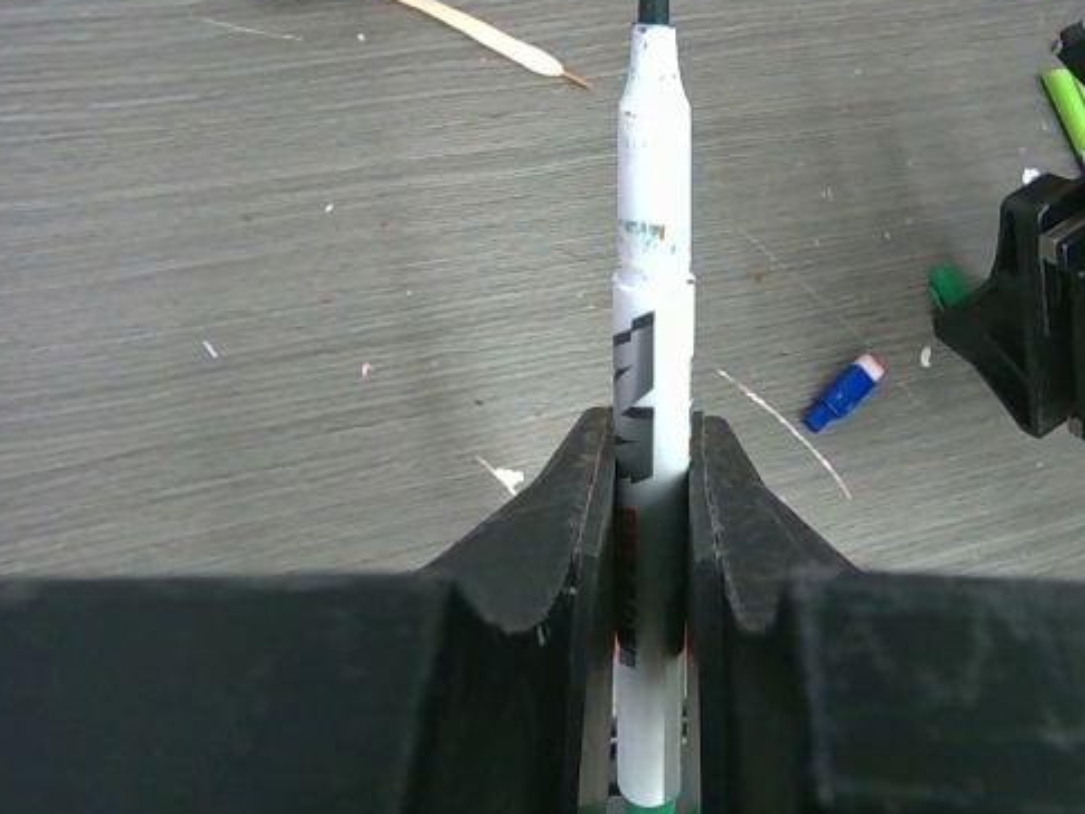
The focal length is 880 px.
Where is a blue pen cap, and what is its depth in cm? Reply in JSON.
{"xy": [860, 381], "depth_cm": 36.7}
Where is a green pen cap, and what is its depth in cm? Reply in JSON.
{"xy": [1083, 142], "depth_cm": 41.6}
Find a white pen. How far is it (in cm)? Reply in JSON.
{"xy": [654, 305], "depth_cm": 10.2}
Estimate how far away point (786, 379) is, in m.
0.375
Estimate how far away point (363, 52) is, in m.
0.355
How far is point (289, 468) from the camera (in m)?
0.327
